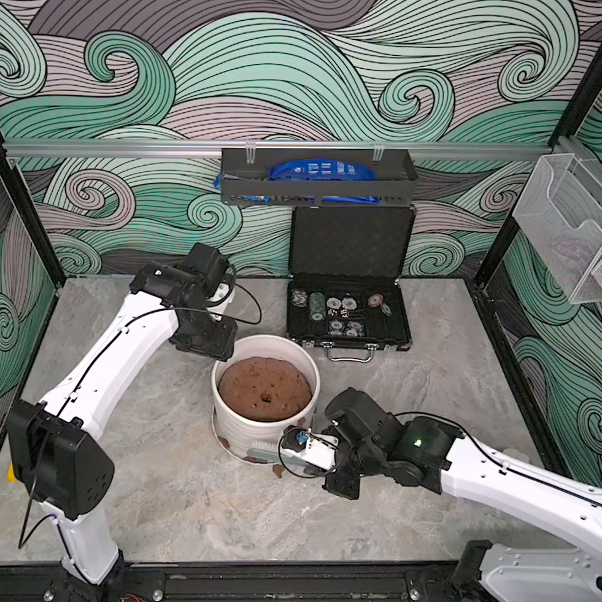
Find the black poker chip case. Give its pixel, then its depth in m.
(347, 263), 1.165 m
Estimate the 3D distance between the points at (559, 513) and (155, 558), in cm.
63.4
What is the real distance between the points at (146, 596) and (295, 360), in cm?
48.7
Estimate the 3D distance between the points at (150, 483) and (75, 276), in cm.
65.0
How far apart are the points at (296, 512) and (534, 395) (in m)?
0.649
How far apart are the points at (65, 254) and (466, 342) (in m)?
1.068
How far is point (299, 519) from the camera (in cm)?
83.2
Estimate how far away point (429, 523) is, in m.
0.825
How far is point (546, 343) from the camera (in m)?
1.020
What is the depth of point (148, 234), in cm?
118.3
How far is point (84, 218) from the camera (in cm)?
112.9
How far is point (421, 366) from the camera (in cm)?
105.3
